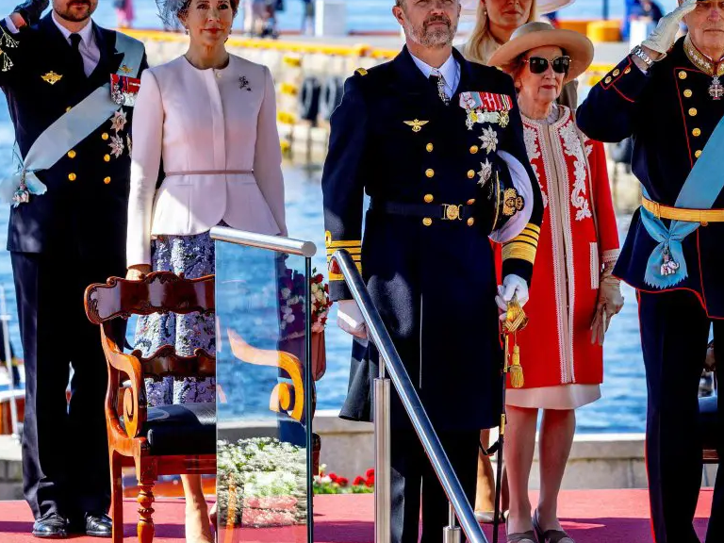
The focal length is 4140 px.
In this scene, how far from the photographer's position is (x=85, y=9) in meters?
14.0

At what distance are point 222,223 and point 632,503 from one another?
9.99 feet

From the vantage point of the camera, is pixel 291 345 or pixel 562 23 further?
pixel 562 23

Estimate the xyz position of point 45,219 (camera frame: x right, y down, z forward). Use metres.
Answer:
(-1.06, -0.18, 13.93)

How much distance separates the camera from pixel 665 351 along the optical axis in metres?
11.8

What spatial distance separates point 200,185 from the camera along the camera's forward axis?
43.4 feet

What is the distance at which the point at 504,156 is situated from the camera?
1125 centimetres

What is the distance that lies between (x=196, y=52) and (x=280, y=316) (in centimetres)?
268

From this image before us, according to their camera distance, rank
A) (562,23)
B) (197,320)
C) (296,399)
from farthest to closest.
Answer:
1. (562,23)
2. (197,320)
3. (296,399)

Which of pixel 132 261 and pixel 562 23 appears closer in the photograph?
pixel 132 261

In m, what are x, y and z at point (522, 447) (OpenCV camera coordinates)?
(0.54, 0.59, 13.86)

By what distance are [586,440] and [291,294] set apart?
24.8 ft

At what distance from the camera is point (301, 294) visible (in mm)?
10729

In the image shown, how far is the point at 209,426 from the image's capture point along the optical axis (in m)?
12.3

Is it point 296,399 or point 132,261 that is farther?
point 132,261

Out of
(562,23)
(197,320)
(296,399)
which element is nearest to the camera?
(296,399)

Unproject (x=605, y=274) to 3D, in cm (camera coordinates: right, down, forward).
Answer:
(83, 1, 1402)

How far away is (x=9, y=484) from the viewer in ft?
64.5

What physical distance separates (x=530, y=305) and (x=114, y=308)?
5.71 ft

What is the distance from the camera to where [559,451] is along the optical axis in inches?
547

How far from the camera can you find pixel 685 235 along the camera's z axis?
38.6ft

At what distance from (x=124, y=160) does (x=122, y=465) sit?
5.50 ft

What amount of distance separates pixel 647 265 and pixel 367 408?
1184 mm
